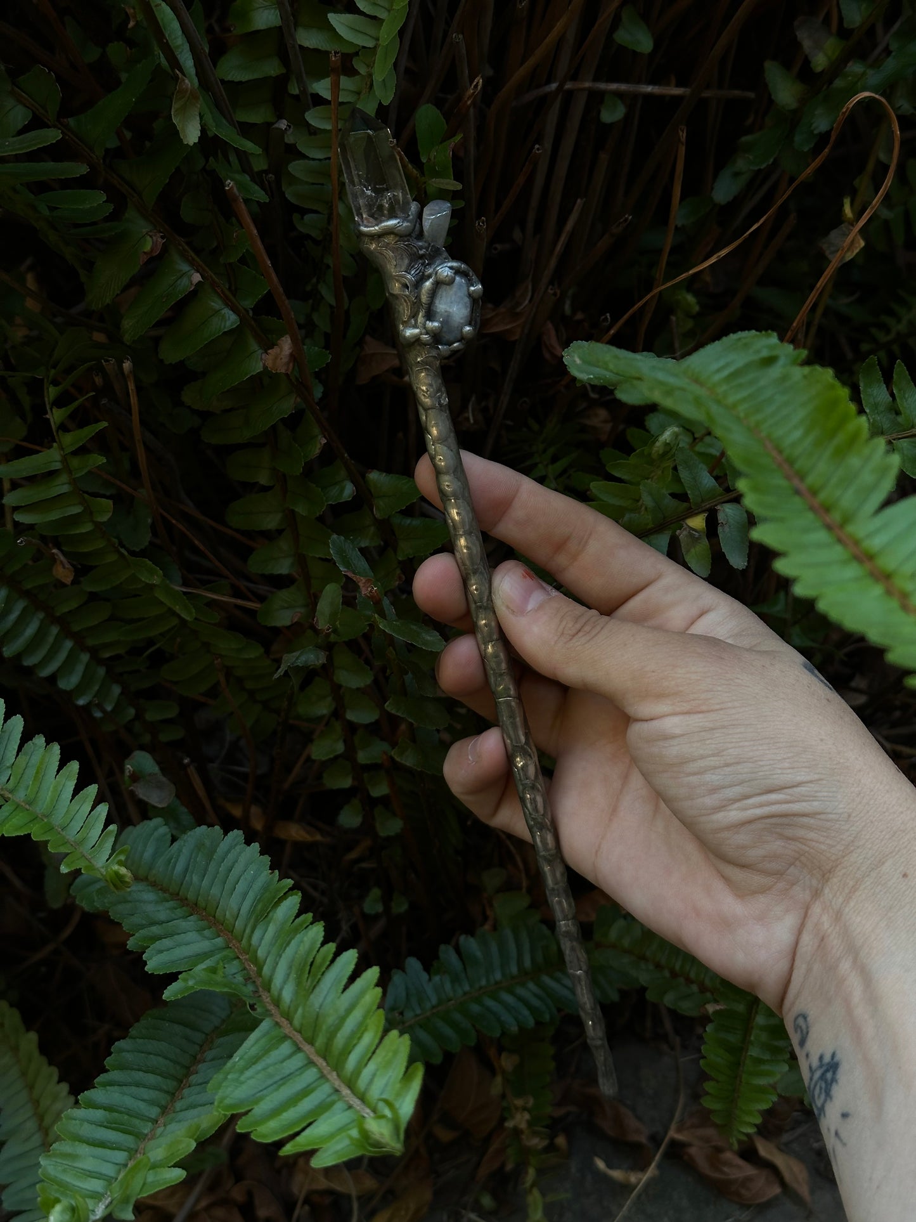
Prompt: Find the bigger object: the clear quartz crystal at pixel (373, 171) or the wand at pixel (421, 344).
Response: wand

Prompt: What would the textured metal shaft at pixel (507, 692) measure tip to tip (cm)? Leave out the unit.
Response: 21.0

Prompt: What's the actual width across the clear quartz crystal at pixel (373, 171) (cm)? Leave out the unit.
Response: 1.4

Prompt: camera to the clear quartz crystal at pixel (373, 171) distance pls
Answer in cm. Leave out the unit.
Response: 30.8

